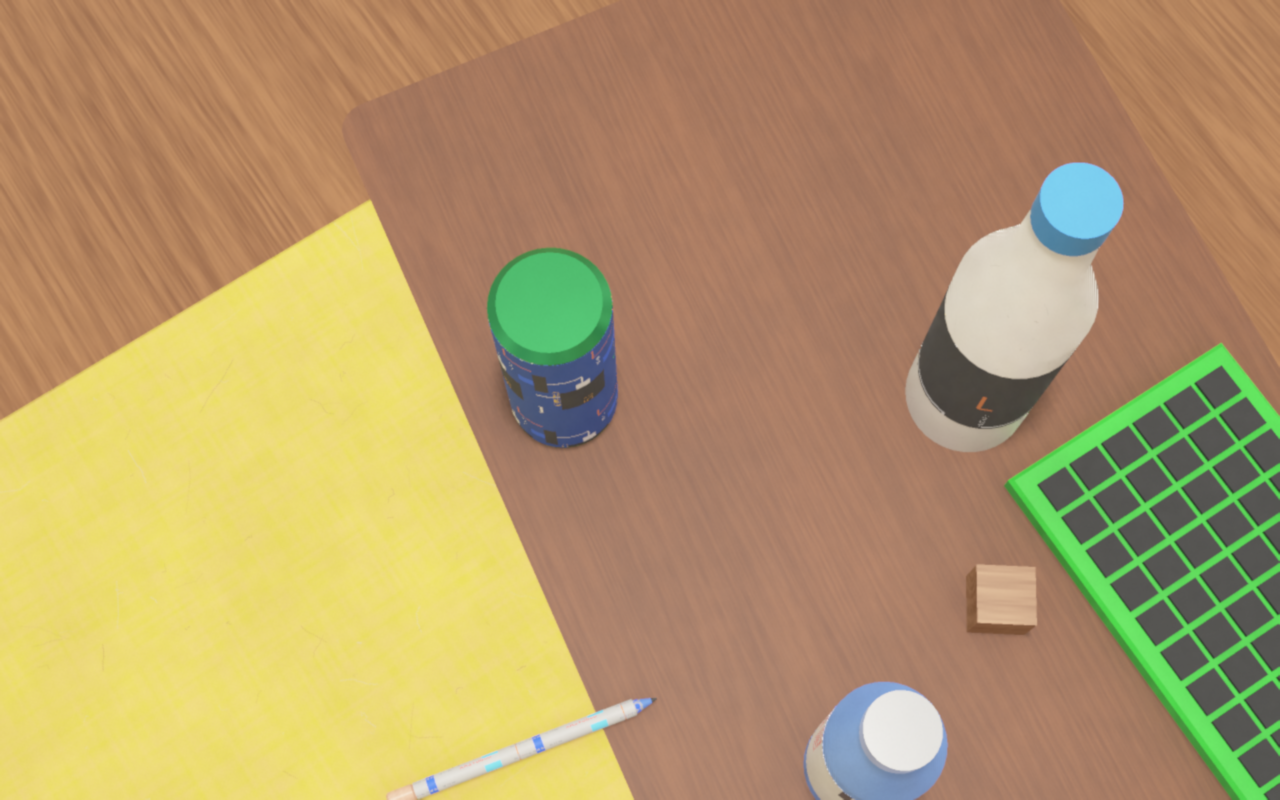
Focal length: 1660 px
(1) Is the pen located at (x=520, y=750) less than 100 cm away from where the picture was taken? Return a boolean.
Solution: true
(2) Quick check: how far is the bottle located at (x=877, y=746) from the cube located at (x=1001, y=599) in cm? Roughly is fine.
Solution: 16 cm
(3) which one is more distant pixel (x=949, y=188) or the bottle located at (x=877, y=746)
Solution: pixel (x=949, y=188)
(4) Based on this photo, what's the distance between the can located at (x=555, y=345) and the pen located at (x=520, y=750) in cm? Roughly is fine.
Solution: 20 cm
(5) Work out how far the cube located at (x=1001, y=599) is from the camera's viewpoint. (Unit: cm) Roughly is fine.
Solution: 77 cm
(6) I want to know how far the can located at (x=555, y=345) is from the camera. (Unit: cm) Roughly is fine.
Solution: 69 cm
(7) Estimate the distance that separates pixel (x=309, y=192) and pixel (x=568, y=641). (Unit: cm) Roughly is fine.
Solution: 84 cm
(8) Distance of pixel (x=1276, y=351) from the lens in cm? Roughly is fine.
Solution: 147 cm
